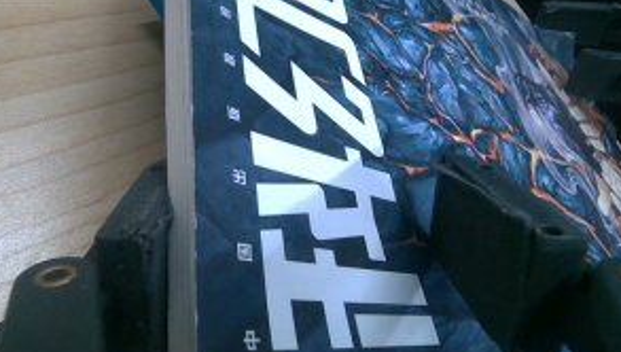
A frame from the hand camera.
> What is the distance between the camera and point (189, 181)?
Estimated at 6.4 cm.
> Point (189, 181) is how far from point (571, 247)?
Around 5.5 cm, point to point.
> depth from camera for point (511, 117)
18.2 cm from the camera.
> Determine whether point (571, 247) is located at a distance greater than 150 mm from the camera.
No.
